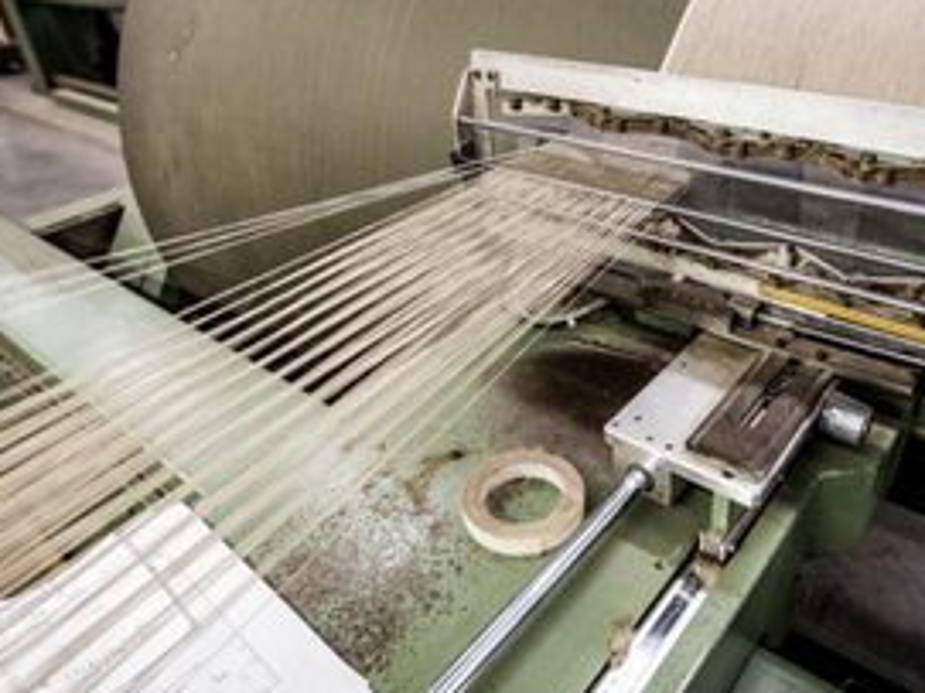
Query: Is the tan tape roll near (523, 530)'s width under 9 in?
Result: yep
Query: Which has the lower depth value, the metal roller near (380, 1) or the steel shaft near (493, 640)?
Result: the steel shaft
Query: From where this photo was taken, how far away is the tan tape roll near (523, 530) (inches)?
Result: around 38.3 in
